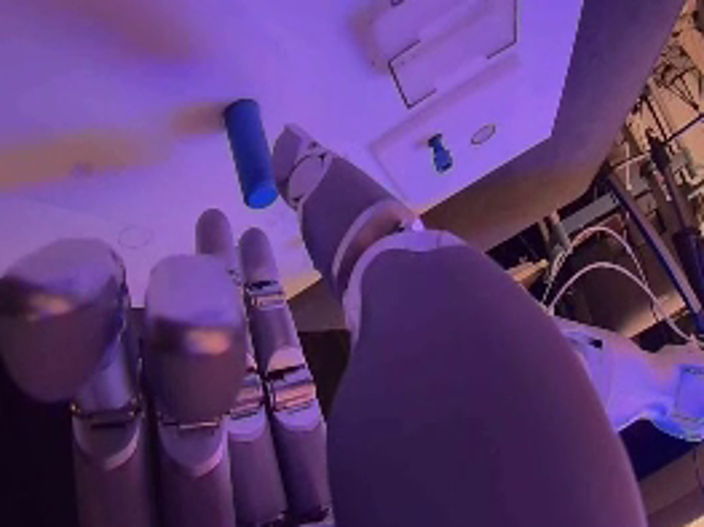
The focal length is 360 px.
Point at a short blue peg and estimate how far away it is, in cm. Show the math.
Position in the image: (252, 151)
Endpoints: (239, 99), (262, 207)
Size in the image = sqrt((262 - 239)^2 + (207 - 99)^2) = 110 px
Physical size: about 4.1 cm
Distance from the camera = focal length * physical size / size in the image = 360 * 4.1 / 110 = 13.4 cm
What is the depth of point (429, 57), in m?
0.152
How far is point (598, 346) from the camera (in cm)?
36.9
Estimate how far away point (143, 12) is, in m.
0.097
